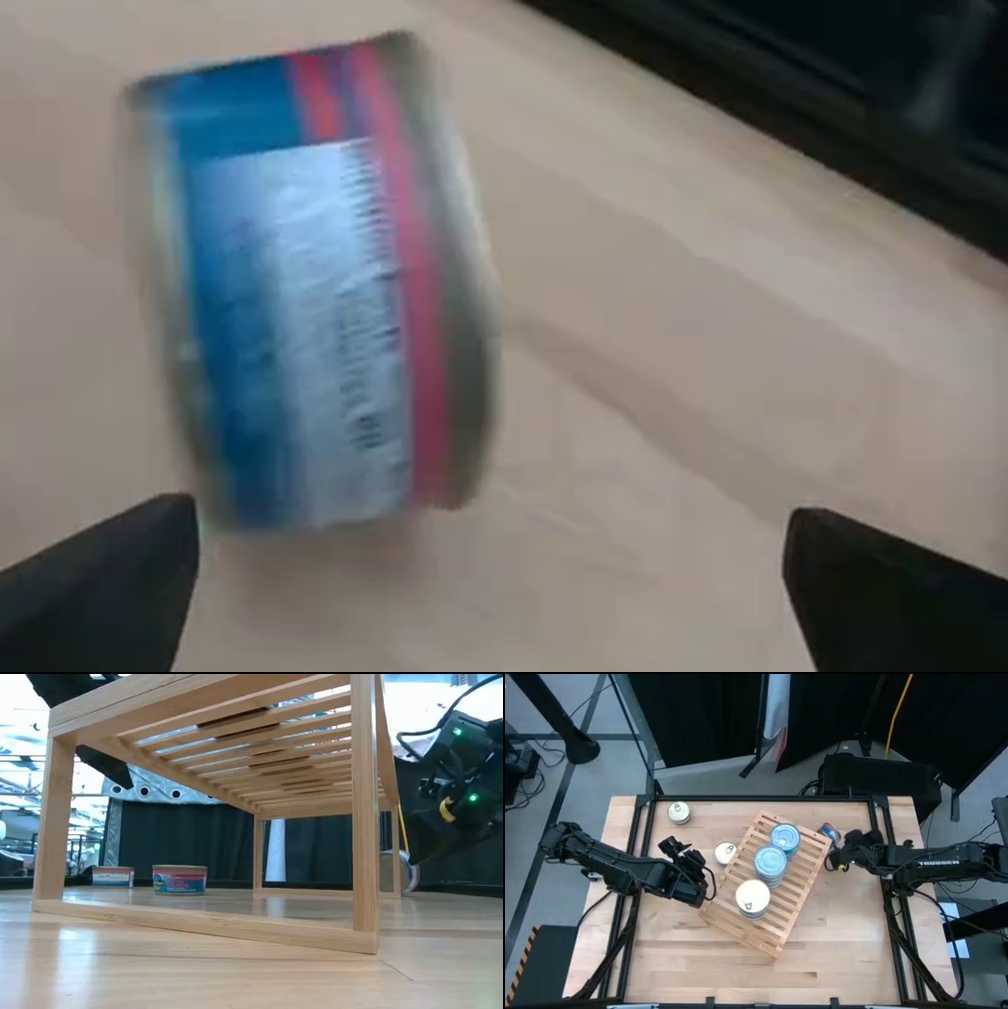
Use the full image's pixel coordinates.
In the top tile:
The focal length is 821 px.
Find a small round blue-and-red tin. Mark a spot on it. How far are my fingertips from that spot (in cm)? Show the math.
Where the fingertips would meet: pixel (506, 531), depth ≈ 10.9 cm
Small round blue-and-red tin: pixel (315, 288), depth ≈ 10.8 cm
Ahead = object depth - fingertip depth = 10.8 - 10.9 = -0.1 cm
Right of the fingertips ≈ -2.5 cm
Down from the fingertips ≈ -3.2 cm
Total distance = √(ahead² + right² + down²) = √((-0.1)² + (-2.5)² + (-3.2)²) = 4.1 cm
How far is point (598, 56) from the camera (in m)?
0.267
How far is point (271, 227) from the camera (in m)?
0.108
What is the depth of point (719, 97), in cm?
26.4
